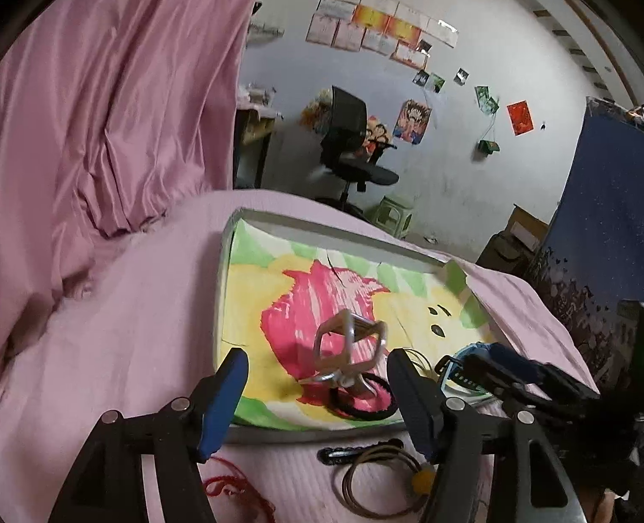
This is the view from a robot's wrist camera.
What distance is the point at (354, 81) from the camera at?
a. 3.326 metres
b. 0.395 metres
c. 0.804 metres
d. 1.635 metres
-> d
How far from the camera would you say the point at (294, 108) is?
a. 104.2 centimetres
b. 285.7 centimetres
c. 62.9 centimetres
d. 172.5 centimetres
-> d
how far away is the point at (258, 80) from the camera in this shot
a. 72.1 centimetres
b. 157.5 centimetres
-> b
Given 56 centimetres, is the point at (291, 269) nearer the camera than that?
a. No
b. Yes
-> b
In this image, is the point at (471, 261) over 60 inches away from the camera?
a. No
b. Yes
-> b
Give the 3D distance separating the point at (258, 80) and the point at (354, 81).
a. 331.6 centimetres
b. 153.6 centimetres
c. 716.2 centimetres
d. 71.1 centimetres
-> d
